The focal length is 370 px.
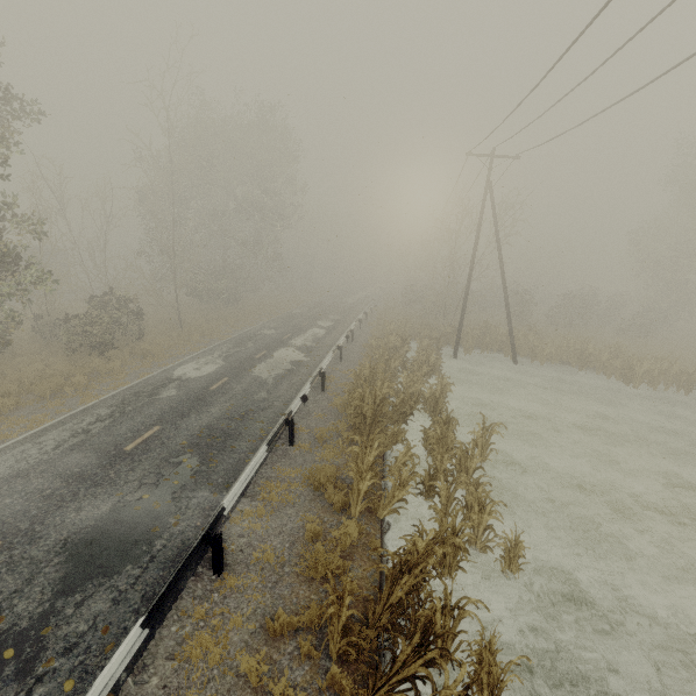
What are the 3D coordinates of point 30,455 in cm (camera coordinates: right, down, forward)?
(-870, 295, 1008)

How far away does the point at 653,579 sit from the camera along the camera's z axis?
8.33 meters

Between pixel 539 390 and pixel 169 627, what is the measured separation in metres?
19.0

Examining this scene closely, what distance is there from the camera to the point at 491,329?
27013 mm

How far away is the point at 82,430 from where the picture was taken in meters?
11.6

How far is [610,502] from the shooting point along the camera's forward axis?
10963mm

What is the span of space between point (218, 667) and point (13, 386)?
48.3ft

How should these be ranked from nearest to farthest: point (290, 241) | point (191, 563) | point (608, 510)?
1. point (191, 563)
2. point (608, 510)
3. point (290, 241)

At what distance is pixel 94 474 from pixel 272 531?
16.3ft

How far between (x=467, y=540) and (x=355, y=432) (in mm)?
5005

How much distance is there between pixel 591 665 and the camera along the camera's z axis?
642cm

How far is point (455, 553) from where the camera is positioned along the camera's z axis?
7359 mm

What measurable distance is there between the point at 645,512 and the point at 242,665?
1119 cm

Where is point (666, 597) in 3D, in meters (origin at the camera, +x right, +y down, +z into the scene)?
(6.61, 5.19, 7.87)

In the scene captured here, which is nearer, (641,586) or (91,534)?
(91,534)

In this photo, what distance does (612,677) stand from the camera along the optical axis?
20.5 feet

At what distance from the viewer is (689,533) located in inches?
387

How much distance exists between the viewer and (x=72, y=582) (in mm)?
6402

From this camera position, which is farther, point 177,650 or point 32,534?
point 32,534

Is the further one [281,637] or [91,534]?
[91,534]

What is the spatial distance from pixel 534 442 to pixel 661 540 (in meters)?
4.95

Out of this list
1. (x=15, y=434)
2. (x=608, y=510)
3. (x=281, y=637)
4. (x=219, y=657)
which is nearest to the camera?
(x=219, y=657)
